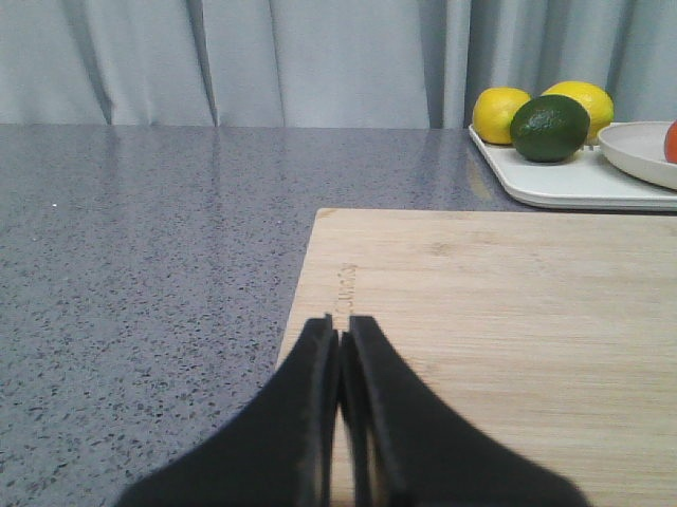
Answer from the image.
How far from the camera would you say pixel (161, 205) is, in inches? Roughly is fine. 17
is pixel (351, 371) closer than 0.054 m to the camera no
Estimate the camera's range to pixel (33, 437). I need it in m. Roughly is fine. 0.20
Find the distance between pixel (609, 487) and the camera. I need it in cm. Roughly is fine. 16
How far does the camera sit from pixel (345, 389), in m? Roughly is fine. 0.11
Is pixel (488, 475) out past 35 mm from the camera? yes
